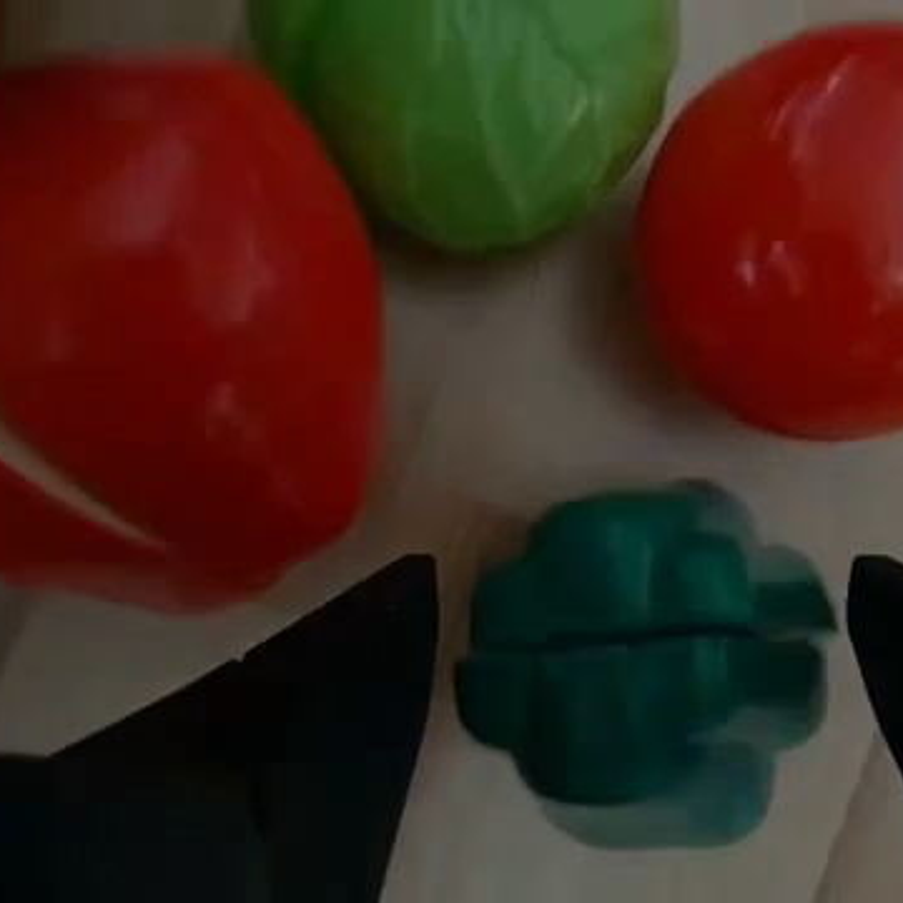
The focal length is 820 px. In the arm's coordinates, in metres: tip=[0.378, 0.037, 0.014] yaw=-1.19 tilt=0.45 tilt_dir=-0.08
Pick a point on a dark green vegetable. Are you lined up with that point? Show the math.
Dark green vegetable: at (643, 658)
Where the gripper would land: (648, 602)
Offset right in the picture: about -0.006 m
Offset up in the picture: about -0.004 m
Picture right, in the arm's axes = (cos(yaw), sin(yaw)) = (cos(-1.19), sin(-1.19)) = (0.372, -0.928)
Picture up, in the arm's axes = (-sin(yaw), cos(yaw)) = (0.928, 0.372)
Move = offset right * picture right + offset up * picture up = -0.006 * (0.372, -0.928) + (-0.004) * (0.928, 0.372) = (-0.006, 0.004) m
New position = tip + move = (0.378, 0.037) + (-0.006, 0.004) = (0.372, 0.041) m
Distance to move = sqrt((-0.006)^2 + 0.004^2) = 0.007 m
Lined up (within 0.02 m)? 0.007 < 0.02, so yes
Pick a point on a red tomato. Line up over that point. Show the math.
Red tomato: at (849, 227)
Where the gripper would land: (648, 602)
Offset right in the picture: about 0.018 m
Offset up in the picture: about 0.045 m
Picture right, in the arm's axes = (cos(yaw), sin(yaw)) = (cos(-1.19), sin(-1.19)) = (0.372, -0.928)
Picture up, in the arm's axes = (-sin(yaw), cos(yaw)) = (0.928, 0.372)
Move = offset right * picture right + offset up * picture up = 0.018 * (0.372, -0.928) + 0.045 * (0.928, 0.372) = (0.048, 0.000) m
New position = tip + move = (0.378, 0.037) + (0.048, 0.000) = (0.426, 0.037) m
Distance to move = sqrt(0.048^2 + 0.000^2) = 0.048 m
Lined up to begin with (within 0.02 m)? 0.048 >= 0.02, so no
